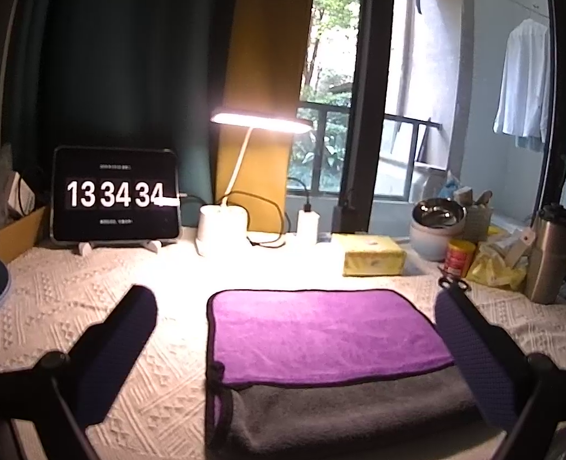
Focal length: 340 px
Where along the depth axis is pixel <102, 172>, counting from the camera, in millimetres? Somewhere near 551 mm.
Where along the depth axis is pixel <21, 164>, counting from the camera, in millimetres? Somewhere near 520 mm.
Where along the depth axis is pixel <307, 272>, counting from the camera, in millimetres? Somewhere near 584 mm.
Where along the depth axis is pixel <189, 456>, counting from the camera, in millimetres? Somewhere near 213 mm.
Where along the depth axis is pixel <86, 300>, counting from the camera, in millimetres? Somewhere near 388 mm.
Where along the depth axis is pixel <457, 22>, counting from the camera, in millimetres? Somewhere near 1957 mm.
